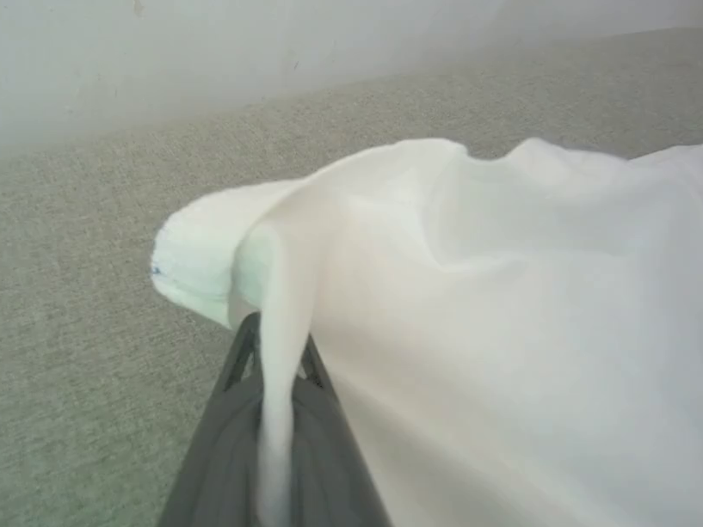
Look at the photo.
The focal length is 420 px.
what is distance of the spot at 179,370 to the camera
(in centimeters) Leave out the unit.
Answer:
12.2
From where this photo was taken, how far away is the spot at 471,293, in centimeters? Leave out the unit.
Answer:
16.2
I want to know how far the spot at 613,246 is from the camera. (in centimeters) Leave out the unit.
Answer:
19.6
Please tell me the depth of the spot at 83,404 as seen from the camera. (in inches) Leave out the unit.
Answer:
4.3
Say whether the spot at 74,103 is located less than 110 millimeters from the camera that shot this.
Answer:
no
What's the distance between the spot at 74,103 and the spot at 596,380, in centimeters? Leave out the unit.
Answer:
33.2
